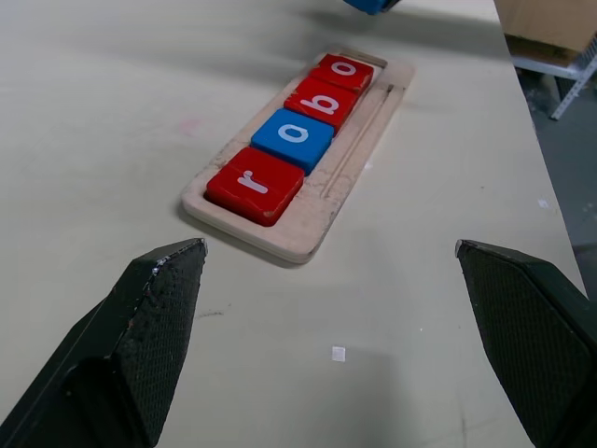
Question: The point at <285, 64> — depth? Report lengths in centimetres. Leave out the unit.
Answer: 24

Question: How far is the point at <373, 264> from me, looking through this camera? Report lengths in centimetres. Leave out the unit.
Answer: 15

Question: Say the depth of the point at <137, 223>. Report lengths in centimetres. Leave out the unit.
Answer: 15

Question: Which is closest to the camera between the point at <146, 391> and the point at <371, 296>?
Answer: point at <146, 391>

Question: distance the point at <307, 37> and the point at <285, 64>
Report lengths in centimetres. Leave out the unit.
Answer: 4

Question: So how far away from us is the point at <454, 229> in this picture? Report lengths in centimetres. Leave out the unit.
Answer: 17

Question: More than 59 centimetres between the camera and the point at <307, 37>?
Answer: No

